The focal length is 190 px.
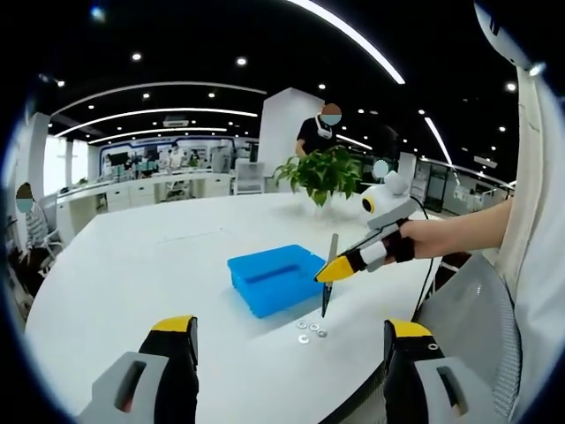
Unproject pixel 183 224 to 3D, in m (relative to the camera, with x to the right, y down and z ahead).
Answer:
(-0.414, -0.020, 0.612)

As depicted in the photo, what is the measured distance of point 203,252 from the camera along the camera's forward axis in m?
0.448

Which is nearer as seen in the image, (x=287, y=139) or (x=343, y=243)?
(x=343, y=243)

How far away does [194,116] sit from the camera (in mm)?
4109

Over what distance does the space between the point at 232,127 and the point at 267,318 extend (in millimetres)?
5764

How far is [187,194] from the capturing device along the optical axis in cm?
392.3

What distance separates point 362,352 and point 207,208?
33.87 inches

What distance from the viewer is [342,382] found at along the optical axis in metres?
0.169

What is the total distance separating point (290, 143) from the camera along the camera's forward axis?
2.936 metres

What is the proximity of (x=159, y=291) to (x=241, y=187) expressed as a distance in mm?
2831

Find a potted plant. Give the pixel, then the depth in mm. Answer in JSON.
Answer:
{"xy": [326, 172], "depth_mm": 724}

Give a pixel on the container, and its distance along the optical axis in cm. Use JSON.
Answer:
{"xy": [274, 278], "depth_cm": 37.5}

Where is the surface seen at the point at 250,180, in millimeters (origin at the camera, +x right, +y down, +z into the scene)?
(-721, -823, 2966)

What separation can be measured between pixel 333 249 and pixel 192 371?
233mm

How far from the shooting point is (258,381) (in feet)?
0.546

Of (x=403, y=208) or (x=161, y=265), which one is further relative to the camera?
(x=161, y=265)

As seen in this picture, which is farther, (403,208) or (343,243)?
(343,243)

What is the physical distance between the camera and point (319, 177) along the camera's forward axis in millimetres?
749

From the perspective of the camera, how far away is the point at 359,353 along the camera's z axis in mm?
211
